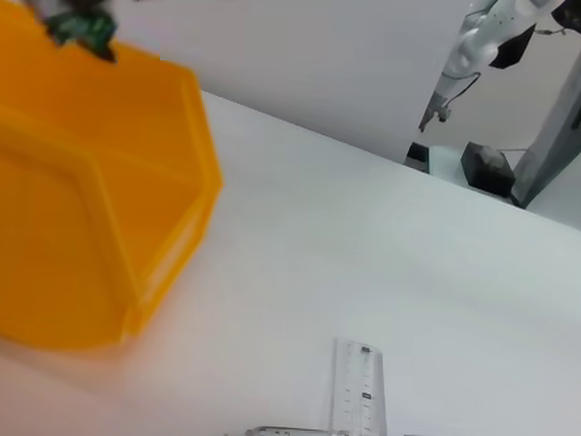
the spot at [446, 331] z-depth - 20.7 in.
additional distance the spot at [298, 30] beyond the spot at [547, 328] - 6.7 in.
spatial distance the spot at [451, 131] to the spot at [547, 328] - 73.9 in.
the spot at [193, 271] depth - 19.4 in.
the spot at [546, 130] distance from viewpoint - 82.9 in.
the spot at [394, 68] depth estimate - 29.4 in.
